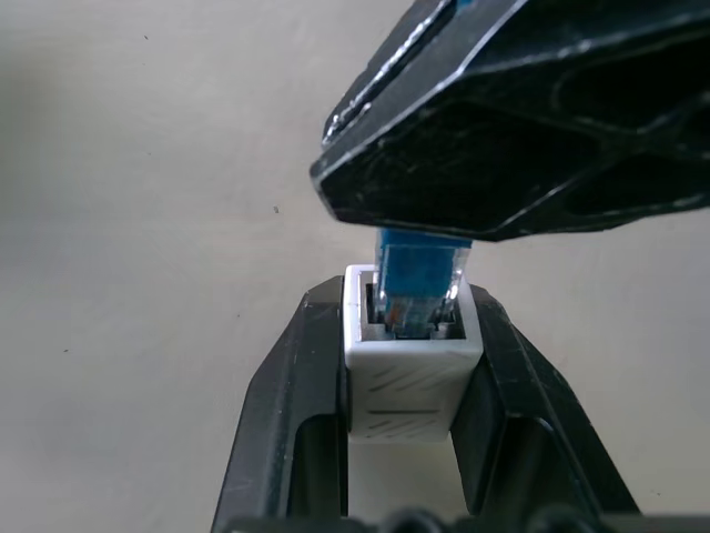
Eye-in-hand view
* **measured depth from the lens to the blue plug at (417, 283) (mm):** 64
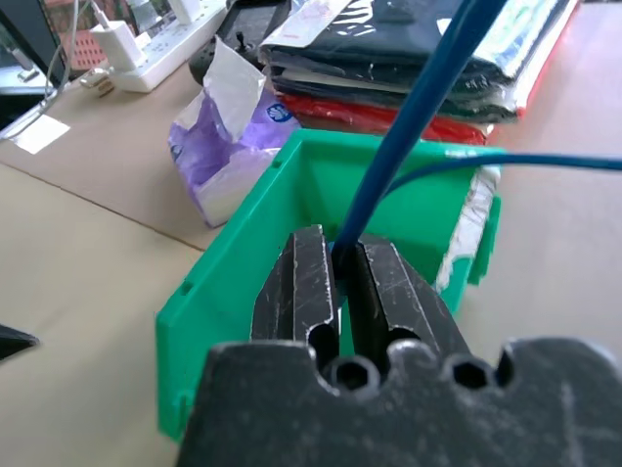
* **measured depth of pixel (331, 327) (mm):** 65
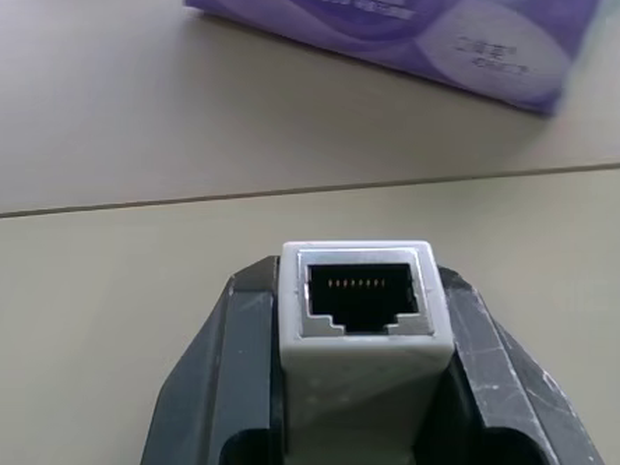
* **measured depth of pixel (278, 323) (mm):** 71
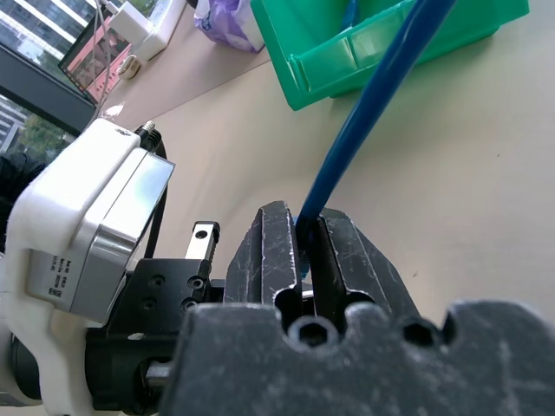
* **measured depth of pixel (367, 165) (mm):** 213
